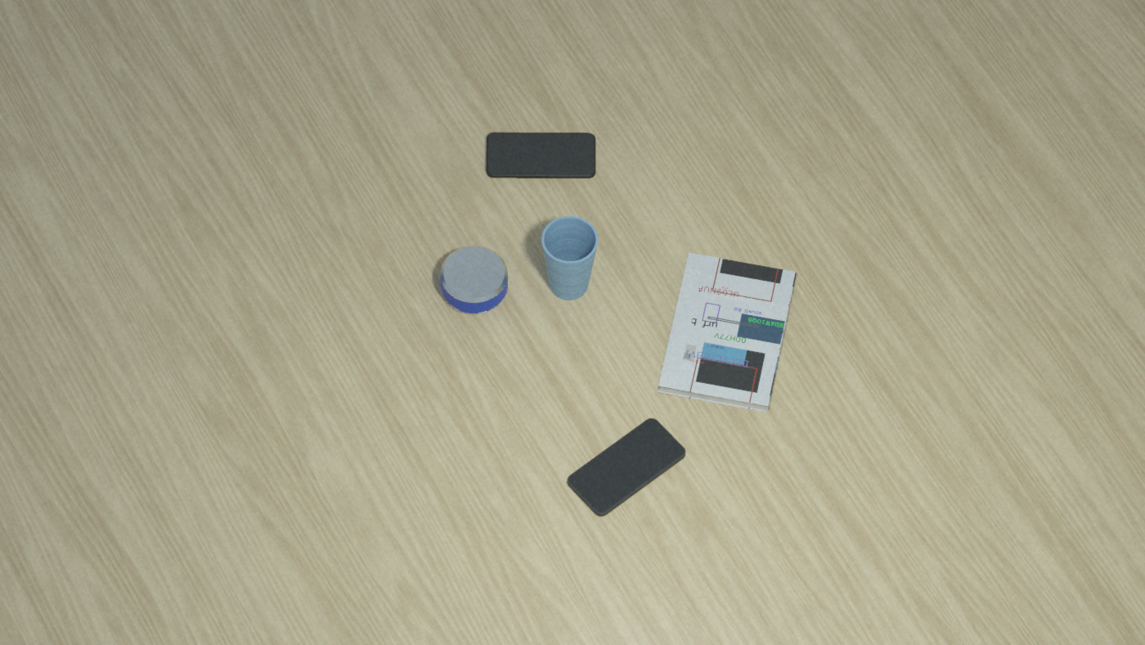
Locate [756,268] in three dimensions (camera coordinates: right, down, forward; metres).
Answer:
(0.233, -0.069, 4.787)

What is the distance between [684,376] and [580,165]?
345 mm

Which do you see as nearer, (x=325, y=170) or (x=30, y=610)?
(x=30, y=610)

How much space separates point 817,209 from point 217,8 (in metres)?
0.843

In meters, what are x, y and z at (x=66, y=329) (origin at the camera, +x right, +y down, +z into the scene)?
(-0.633, 0.009, 4.744)

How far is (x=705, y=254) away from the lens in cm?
481.6

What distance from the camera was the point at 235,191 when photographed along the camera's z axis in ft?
15.937

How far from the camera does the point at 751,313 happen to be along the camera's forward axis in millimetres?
4751

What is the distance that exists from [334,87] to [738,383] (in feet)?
2.266

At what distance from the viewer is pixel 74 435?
4.663 m

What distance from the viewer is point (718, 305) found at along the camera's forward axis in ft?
15.605

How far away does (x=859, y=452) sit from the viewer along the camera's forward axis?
15.303ft

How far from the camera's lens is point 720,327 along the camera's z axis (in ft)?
15.550

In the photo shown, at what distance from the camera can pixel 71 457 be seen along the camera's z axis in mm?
4646

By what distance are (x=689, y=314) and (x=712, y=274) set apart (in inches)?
2.66

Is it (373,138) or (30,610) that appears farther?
(373,138)

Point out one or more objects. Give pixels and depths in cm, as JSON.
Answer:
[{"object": "can", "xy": [473, 279], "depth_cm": 475.0}, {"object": "cup", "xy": [569, 255], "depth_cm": 477.9}]
